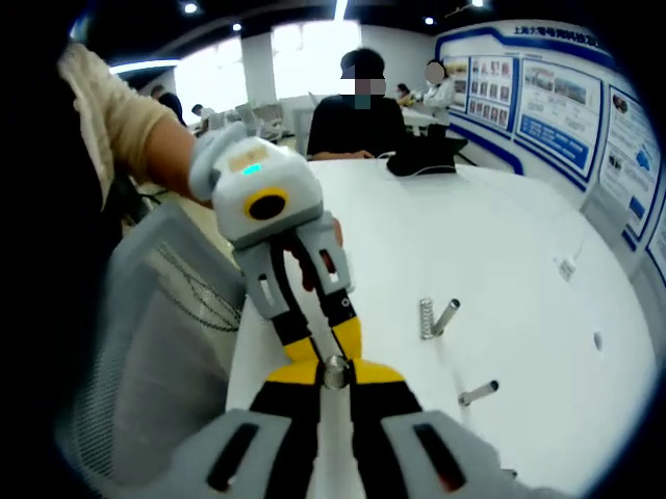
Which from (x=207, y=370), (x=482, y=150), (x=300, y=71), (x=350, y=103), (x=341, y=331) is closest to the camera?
(x=341, y=331)

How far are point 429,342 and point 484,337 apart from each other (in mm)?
78

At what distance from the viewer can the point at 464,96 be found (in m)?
2.381

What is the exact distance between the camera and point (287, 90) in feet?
10.877

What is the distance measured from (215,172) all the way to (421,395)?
0.856 ft

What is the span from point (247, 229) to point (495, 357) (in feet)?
0.962

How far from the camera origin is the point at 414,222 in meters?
0.385

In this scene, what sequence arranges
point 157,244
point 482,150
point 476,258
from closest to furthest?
1. point 157,244
2. point 476,258
3. point 482,150

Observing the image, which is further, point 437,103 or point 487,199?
point 437,103

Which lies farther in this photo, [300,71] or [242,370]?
[300,71]

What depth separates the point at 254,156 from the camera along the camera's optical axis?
11.4 cm

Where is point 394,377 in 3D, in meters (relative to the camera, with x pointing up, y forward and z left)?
(-0.050, 0.078, -0.024)

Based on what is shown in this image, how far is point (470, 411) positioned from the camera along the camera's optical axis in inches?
6.05

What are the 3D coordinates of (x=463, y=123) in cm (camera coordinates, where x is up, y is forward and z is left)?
(224.4, 268.9, -211.9)

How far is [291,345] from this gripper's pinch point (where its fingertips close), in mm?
42

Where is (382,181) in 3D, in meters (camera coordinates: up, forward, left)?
(0.190, 0.516, -0.115)

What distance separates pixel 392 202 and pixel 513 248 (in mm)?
274

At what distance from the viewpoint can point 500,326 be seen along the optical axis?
22.0 centimetres

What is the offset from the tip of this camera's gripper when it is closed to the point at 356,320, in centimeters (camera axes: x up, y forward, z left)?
(1.6, 2.7, -1.0)

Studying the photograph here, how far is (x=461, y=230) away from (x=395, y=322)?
0.245 m

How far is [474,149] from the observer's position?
264.8 cm

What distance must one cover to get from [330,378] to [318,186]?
124 millimetres

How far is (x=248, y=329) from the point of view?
243mm

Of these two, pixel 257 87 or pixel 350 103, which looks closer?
pixel 350 103

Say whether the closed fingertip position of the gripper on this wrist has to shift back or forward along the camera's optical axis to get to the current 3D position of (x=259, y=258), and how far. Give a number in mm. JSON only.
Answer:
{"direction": "forward", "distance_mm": 36}

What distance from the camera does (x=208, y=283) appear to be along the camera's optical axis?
0.842ft

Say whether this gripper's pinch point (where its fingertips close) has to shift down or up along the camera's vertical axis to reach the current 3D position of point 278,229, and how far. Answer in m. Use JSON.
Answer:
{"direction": "up", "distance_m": 0.083}
